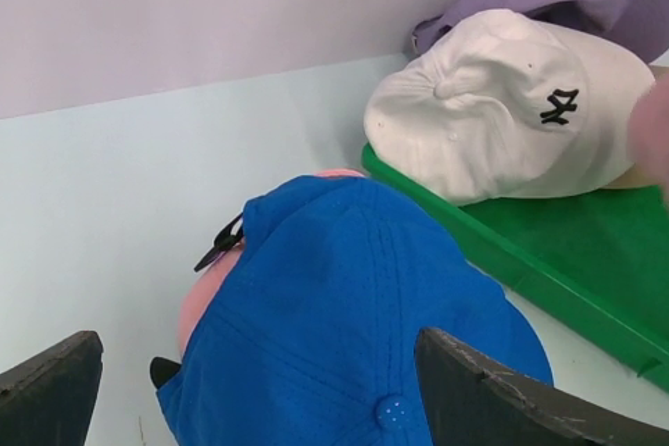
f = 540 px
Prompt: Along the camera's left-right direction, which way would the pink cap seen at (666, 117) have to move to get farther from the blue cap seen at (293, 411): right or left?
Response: right

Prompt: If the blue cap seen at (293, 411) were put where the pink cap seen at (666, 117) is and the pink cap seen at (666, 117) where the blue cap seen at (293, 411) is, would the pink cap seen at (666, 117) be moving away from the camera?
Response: no

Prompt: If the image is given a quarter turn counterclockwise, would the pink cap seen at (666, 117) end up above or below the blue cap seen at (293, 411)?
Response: above

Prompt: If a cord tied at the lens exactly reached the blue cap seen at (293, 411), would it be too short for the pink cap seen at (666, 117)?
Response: yes

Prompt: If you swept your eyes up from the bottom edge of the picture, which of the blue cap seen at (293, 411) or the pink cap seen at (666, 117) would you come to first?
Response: the blue cap

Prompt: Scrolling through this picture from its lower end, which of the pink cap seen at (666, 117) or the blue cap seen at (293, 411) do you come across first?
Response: the blue cap

